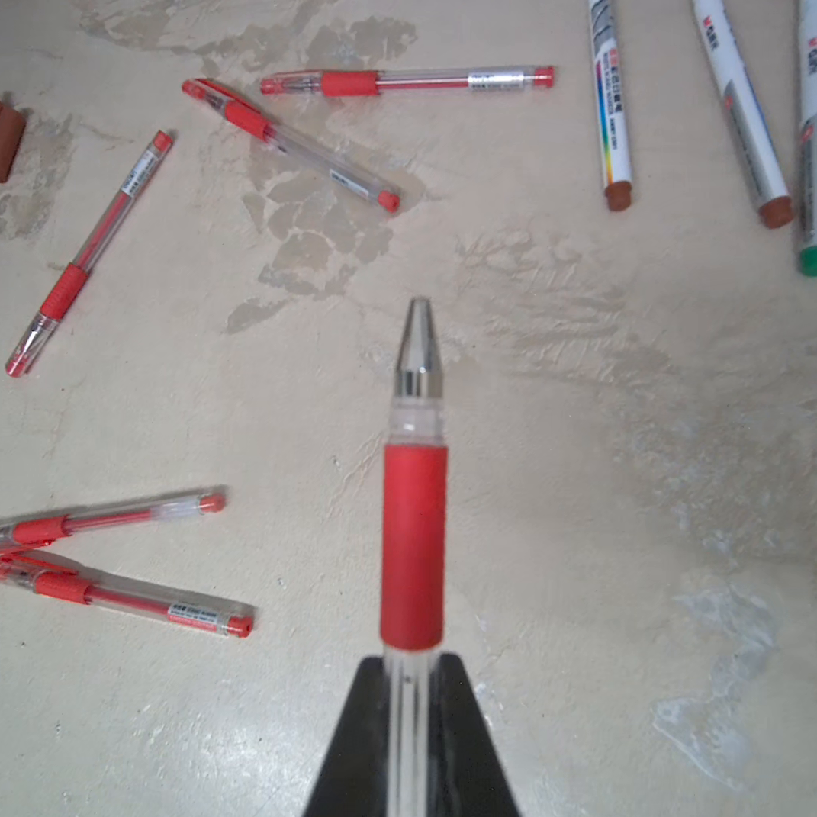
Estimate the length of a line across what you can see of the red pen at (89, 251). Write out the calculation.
True size ≈ 15.2 cm
Edge pixels: (11, 376), (165, 133)
Apparent size = √((165 − 11)² + (376 − 133)²) = 288 px
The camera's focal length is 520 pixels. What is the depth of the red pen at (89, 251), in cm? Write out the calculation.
Depth = focal length × true size / apparent size = 520 × 15.2 / 288 = 27.4 cm
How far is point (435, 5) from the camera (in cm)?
26.6
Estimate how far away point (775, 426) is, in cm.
18.9
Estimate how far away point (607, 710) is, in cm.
18.6
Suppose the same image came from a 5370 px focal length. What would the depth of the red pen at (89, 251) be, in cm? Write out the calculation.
Depth = focal length × true size / apparent size = 5370 × 15.2 / 288 = 283.4 cm
